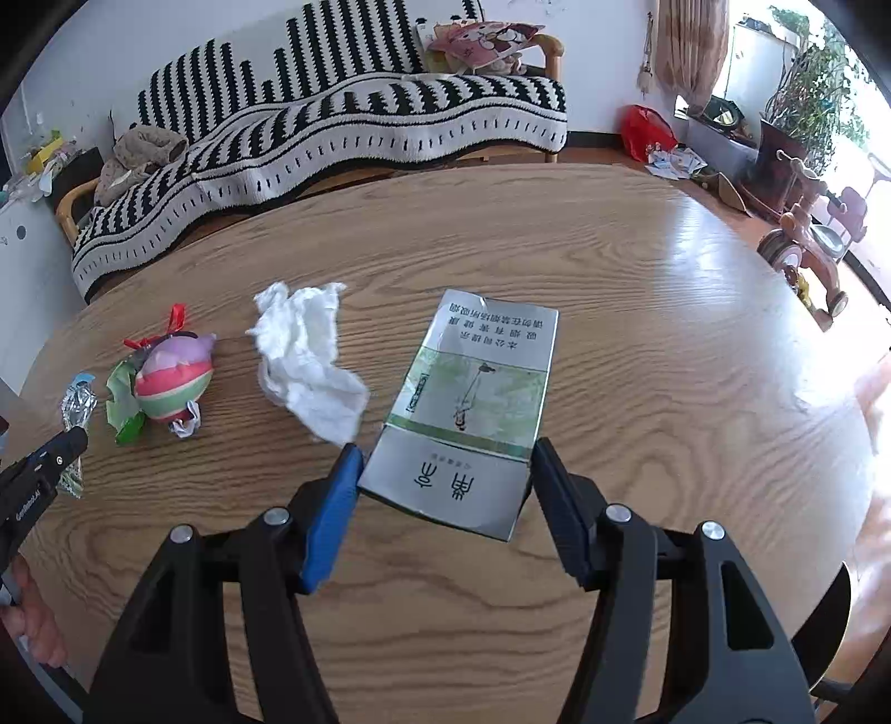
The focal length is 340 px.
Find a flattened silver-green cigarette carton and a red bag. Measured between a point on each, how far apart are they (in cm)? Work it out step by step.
Flattened silver-green cigarette carton: at (474, 412), depth ~ 12.4 cm
Red bag: at (646, 131), depth ~ 138.7 cm
Gap in the image plane ~ 179.8 cm
Depth gap = 138.7 - 12.4 = 126.3 cm
Distance = sqrt(gap in the image plane**2 + depth gap**2) = sqrt(179.8**2 + 126.3**2) = 219.7 cm
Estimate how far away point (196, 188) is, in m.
0.612
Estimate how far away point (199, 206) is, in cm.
64.8
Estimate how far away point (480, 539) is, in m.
0.142
